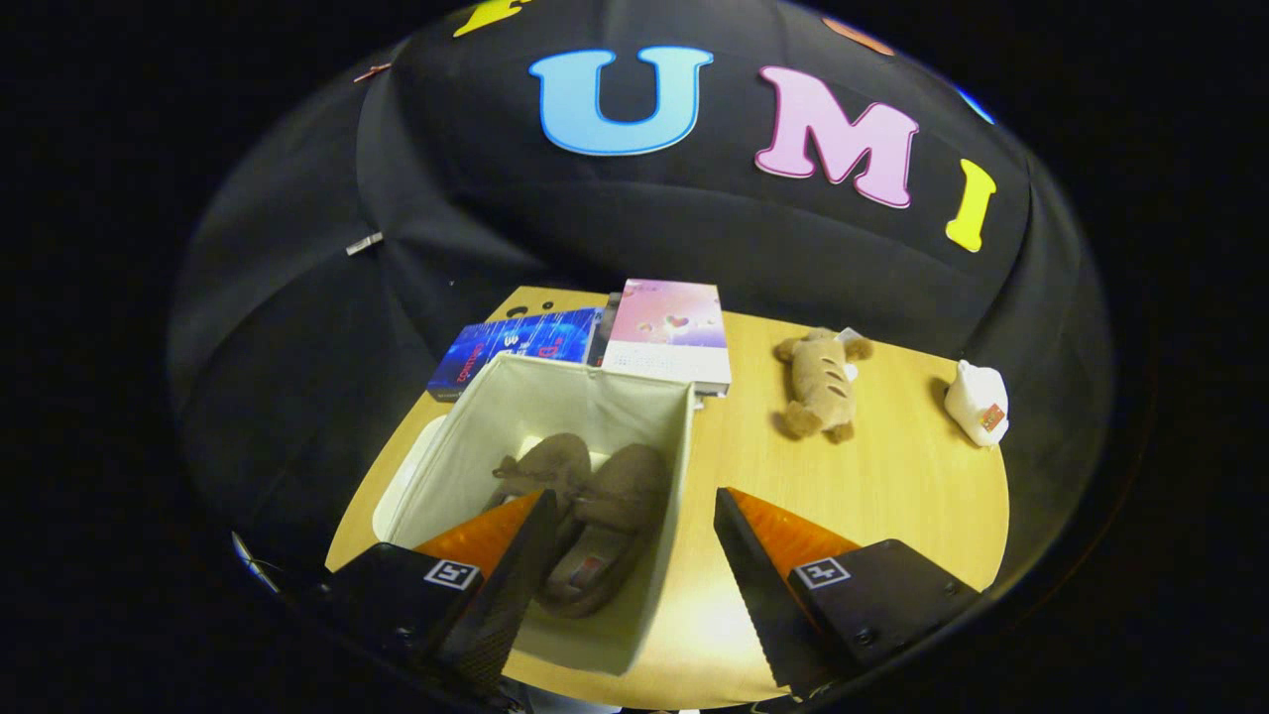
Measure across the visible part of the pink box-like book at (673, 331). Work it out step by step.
Actual span ≈ 16.2 cm
Edge pixels: (614, 315), (727, 346)
Span in the image = √((727 − 614)² + (346 − 315)²) = 117 px
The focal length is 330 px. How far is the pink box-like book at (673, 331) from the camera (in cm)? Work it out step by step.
Distance = focal length × actual span / span in the image = 330 × 16.2 / 117 = 45.7 cm
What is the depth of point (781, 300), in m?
0.65
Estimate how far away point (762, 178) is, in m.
0.46
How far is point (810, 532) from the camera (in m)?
0.09
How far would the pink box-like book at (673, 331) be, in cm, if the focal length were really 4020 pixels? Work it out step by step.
Distance = focal length × actual span / span in the image = 4020 × 16.2 / 117 = 556.6 cm
